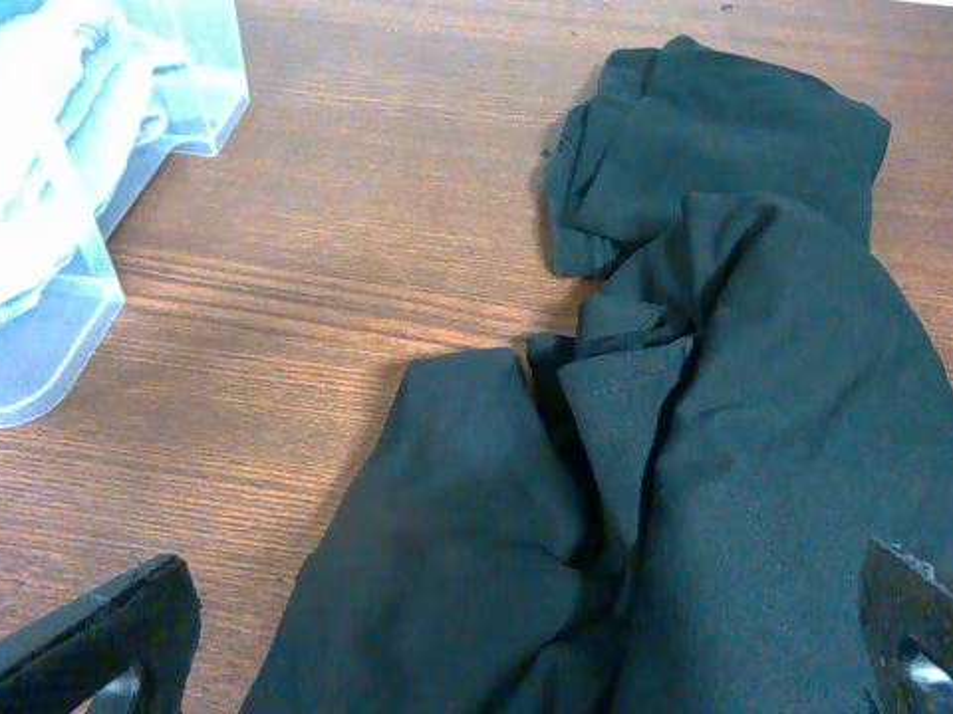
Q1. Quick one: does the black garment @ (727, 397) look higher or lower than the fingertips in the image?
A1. higher

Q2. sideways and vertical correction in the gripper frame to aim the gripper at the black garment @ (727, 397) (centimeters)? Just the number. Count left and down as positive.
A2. [-6.9, 2.3]

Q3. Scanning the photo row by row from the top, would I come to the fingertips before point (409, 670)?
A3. yes

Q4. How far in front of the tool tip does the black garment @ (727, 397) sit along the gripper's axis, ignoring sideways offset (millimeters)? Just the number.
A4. 103

